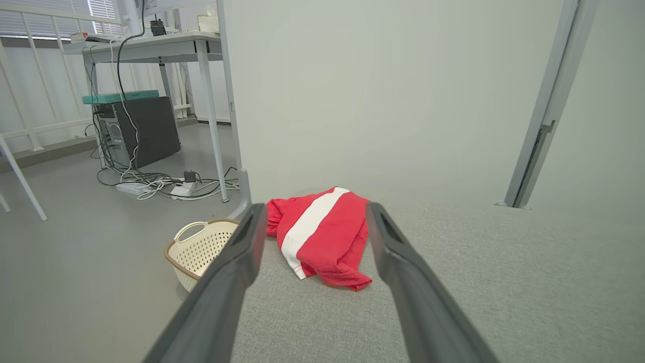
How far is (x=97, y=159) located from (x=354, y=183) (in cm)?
237.5

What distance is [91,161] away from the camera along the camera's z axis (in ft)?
6.685

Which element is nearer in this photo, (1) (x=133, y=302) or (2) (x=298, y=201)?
(2) (x=298, y=201)

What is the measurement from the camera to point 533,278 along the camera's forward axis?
290 millimetres

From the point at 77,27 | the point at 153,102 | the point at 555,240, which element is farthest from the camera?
the point at 77,27

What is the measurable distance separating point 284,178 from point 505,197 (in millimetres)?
783

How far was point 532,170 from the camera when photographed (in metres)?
0.719

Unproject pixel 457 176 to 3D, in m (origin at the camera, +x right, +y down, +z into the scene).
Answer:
(0.440, -0.057, 0.795)

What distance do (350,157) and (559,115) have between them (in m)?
0.602

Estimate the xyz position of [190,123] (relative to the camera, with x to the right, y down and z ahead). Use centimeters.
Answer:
(-191.2, -103.7, 356.1)

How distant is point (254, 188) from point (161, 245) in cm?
43.9

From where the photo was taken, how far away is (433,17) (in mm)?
647

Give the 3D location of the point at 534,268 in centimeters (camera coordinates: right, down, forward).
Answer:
(27.0, 9.5, 30.4)

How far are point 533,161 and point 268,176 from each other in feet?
2.998

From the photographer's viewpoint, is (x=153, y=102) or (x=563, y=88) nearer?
(x=563, y=88)

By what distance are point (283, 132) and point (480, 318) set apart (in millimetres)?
835

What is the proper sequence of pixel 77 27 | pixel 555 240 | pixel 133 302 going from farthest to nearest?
pixel 77 27
pixel 133 302
pixel 555 240

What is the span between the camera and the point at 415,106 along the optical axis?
2.466ft

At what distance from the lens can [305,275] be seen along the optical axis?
0.309 m

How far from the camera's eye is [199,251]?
82.3cm

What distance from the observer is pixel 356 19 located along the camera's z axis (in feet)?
2.325

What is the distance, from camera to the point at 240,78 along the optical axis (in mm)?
898
